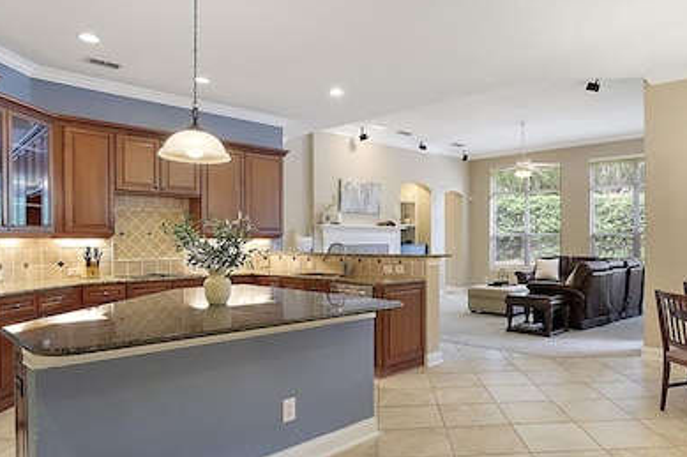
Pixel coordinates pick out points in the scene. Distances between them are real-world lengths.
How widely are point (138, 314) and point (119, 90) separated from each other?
3605 mm

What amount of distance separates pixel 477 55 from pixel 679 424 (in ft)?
10.8

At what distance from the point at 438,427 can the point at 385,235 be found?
601cm

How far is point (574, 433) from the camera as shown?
9.74ft

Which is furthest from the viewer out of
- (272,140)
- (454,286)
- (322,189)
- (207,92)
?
(454,286)

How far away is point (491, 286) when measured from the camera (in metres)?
8.09

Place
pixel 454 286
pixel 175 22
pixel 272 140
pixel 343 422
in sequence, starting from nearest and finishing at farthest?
pixel 343 422
pixel 175 22
pixel 272 140
pixel 454 286

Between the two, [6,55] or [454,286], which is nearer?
[6,55]

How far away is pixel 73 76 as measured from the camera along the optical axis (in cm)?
534

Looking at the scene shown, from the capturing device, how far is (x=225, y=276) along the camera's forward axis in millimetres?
3103

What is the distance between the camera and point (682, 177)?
14.8 ft

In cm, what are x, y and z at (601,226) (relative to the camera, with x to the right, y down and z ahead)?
(502, -4, 903)

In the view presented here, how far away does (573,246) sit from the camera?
9304 mm

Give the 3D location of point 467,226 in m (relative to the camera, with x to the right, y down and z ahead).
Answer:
(2.92, -0.03, 11.34)

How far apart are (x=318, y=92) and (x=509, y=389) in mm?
3628

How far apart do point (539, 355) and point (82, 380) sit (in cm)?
428

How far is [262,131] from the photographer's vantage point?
22.2 ft

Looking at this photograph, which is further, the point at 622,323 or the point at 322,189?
the point at 322,189

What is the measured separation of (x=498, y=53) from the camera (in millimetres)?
4214

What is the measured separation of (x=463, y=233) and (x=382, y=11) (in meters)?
8.26

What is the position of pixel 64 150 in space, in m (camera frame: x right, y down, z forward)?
(-2.52, -0.70, 5.25)

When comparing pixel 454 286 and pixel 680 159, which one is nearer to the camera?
pixel 680 159

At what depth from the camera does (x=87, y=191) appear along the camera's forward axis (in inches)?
210
